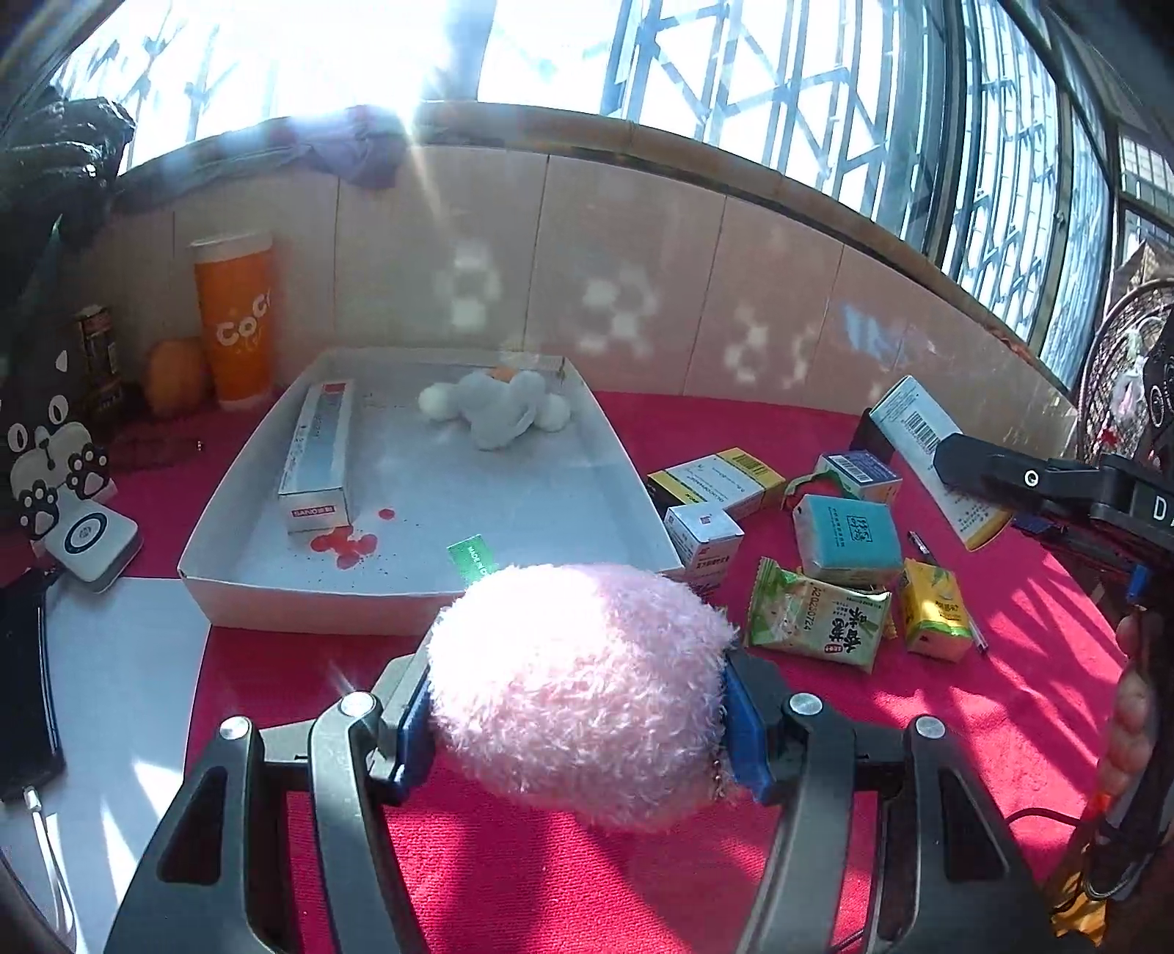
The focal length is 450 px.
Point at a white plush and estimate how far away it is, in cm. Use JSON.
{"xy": [499, 409], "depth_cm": 31.7}
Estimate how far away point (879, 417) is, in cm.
14.4
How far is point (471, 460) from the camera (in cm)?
33.2
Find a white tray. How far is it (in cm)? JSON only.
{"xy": [552, 498], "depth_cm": 31.2}
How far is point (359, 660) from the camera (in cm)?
18.5
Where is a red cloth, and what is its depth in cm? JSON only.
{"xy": [499, 875], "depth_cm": 12.1}
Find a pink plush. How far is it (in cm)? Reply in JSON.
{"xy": [577, 684], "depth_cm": 8.0}
